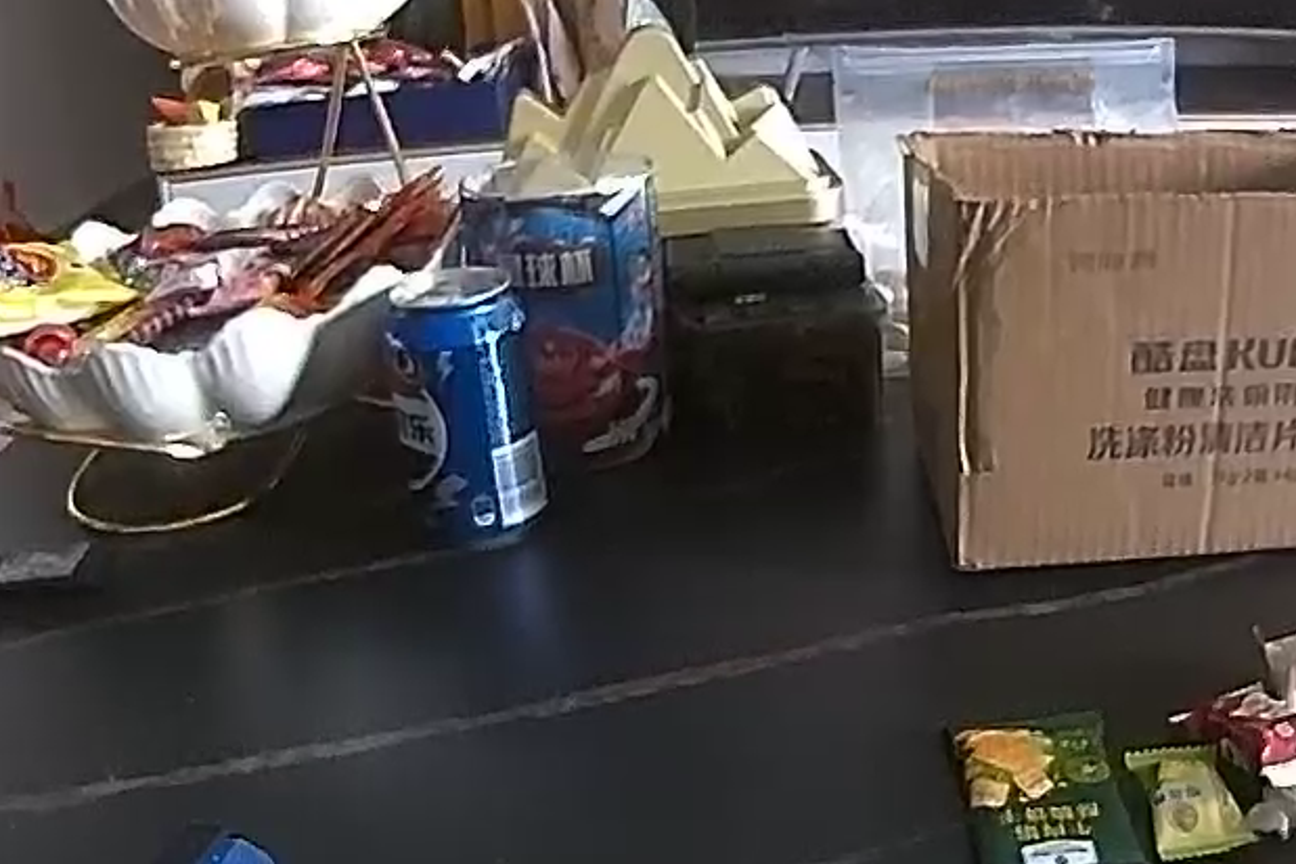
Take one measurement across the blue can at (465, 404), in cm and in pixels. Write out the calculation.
Real span ≈ 5.7 cm
Opposite edges: (398, 413), (530, 396)
Span in the image = √((530 - 398)² + (413 - 396)²) = 133 px
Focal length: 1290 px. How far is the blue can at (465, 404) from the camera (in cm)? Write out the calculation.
Depth = focal length · real span / span in the image = 1290 · 5.7 / 133 = 55.3 cm
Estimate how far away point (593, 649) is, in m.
0.477
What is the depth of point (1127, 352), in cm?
46.8
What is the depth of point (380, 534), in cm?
56.6
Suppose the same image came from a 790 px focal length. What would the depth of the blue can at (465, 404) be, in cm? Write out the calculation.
Depth = focal length · real span / span in the image = 790 · 5.7 / 133 = 33.9 cm
